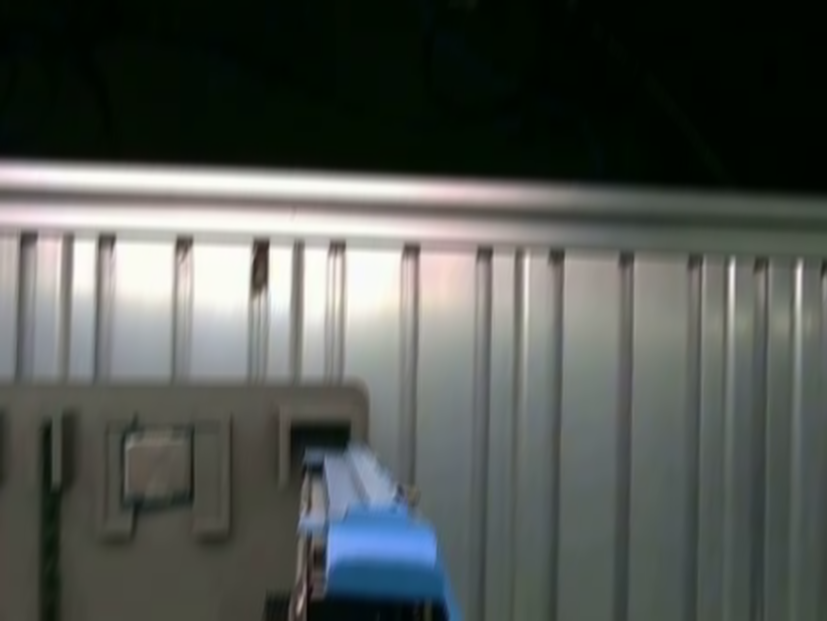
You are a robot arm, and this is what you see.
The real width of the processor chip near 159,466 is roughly 3.3 cm.
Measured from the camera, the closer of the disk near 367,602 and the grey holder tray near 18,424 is the disk.
